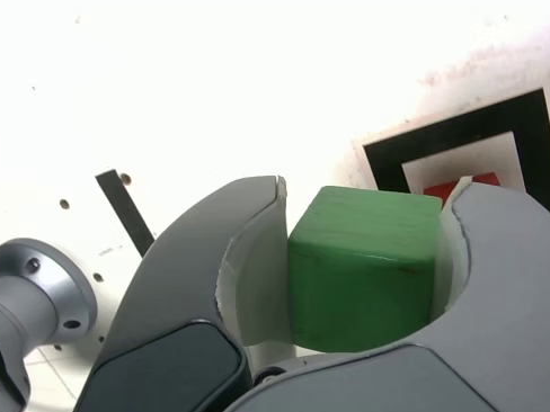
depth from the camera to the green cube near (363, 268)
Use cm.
roughly 11.1 cm
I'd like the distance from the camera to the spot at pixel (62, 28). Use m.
roughly 0.284 m
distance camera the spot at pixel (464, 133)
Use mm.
roughly 242 mm
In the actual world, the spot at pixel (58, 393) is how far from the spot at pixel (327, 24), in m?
roughly 0.439 m
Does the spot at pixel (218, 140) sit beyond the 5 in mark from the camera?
yep
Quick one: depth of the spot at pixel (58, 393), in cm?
roughly 44.9 cm
